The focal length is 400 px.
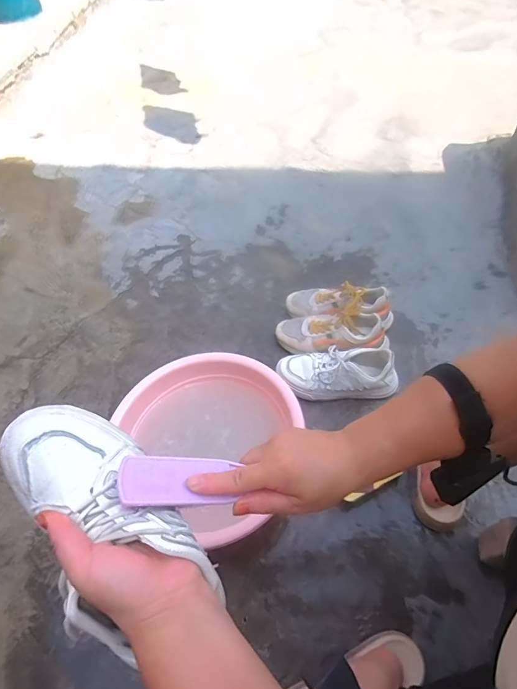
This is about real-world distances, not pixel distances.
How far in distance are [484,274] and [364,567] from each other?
2.547ft

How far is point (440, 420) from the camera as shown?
0.34m

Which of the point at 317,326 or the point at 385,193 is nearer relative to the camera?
the point at 317,326

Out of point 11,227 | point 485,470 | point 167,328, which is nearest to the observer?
point 485,470

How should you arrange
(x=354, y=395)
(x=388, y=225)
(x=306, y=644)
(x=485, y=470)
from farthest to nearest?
1. (x=388, y=225)
2. (x=354, y=395)
3. (x=306, y=644)
4. (x=485, y=470)

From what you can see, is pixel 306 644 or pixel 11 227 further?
pixel 11 227

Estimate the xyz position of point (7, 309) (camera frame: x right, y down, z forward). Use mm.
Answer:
(-663, -90, 1105)

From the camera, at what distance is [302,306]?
3.153ft

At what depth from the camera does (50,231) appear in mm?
1271

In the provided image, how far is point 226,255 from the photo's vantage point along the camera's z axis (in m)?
1.14

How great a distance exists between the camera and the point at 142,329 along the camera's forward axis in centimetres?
103.8

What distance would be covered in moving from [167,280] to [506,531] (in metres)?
0.94

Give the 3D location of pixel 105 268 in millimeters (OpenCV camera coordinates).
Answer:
(-421, -207, 1146)

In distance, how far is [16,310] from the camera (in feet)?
3.65

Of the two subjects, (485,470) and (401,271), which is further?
(401,271)

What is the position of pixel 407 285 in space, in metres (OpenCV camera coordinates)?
(0.391, -0.153, 1.043)

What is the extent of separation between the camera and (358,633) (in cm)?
62.1

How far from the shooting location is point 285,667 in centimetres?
60.1

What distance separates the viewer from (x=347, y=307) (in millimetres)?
883

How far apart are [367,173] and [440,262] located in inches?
18.45

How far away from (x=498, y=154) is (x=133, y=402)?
4.359 feet

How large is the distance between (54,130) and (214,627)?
1872 millimetres

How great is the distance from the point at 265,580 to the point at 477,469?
18.23 inches
